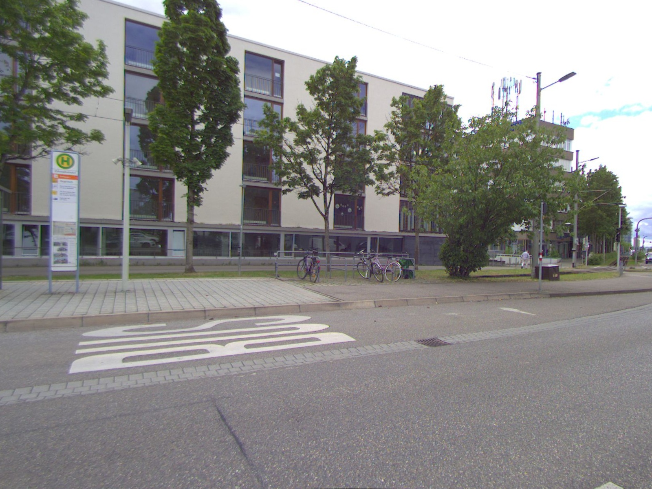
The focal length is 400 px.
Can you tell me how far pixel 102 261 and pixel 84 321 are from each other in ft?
51.8

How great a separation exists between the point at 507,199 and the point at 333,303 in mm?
9493

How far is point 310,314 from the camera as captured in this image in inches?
331

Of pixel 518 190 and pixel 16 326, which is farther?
pixel 518 190

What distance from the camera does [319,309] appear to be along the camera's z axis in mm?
8905

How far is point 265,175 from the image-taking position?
29238mm

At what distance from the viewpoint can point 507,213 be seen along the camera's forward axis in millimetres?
14296

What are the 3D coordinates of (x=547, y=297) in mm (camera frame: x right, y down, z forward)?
(6790, 1565, 11821)

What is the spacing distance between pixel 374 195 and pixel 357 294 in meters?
20.8

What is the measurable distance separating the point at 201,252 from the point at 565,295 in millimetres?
22715

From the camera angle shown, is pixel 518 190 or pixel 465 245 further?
pixel 465 245

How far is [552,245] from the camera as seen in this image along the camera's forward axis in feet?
176

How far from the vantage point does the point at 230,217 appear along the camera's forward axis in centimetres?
2533

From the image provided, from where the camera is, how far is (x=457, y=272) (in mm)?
16250

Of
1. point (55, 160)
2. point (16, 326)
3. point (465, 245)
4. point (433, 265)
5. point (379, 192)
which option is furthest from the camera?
point (379, 192)

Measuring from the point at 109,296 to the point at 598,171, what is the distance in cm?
6060

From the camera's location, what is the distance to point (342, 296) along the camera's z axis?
9.81 m

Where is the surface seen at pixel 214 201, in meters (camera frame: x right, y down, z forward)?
(-6.69, -2.47, 24.88)

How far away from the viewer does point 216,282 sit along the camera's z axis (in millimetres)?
11761

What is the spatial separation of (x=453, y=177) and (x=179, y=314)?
33.8 feet

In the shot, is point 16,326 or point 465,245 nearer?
point 16,326

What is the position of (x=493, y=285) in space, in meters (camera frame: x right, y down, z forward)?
(5.67, 1.32, 13.21)

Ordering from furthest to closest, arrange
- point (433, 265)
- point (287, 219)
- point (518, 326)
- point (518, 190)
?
1. point (287, 219)
2. point (433, 265)
3. point (518, 190)
4. point (518, 326)
